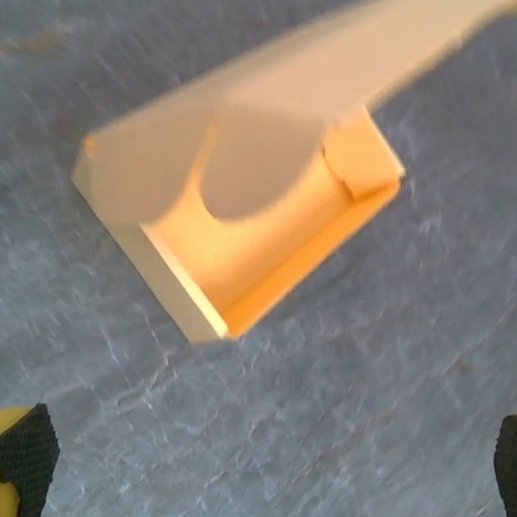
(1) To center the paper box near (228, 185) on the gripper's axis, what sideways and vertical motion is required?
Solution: left by 0.5 inches; up by 0.9 inches
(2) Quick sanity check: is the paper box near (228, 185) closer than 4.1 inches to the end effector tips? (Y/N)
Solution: Y
